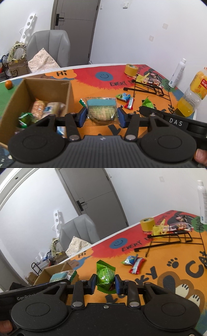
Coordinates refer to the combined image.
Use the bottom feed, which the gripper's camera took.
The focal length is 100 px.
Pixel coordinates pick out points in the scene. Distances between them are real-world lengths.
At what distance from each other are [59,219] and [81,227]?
97.2cm

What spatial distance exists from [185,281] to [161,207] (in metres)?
0.84

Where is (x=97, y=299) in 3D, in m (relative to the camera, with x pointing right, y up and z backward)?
(-0.025, -0.139, -0.270)

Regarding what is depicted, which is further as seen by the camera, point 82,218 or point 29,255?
point 29,255

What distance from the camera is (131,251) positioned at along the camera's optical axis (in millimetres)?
389

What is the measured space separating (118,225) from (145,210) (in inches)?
40.18

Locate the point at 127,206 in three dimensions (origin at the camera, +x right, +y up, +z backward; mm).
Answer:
(386, 857, -1602)

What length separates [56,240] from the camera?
1.55m

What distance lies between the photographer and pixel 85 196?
163.4 cm

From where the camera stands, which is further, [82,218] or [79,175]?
[79,175]

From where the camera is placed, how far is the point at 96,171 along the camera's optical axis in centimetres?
140.9

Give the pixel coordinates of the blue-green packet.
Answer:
[129,260]

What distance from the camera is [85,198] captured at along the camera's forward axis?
165.6 cm

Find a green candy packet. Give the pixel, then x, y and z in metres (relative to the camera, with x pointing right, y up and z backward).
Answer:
[105,276], at (-0.001, -0.032, -0.131)

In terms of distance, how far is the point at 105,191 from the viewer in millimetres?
1652

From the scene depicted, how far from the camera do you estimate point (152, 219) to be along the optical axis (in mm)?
434

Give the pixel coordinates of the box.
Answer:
(56, 270)

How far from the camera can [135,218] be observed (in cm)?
156.4

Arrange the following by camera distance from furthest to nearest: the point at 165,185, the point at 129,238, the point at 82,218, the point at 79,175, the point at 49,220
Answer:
the point at 49,220, the point at 79,175, the point at 82,218, the point at 165,185, the point at 129,238

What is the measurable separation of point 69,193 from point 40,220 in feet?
2.72
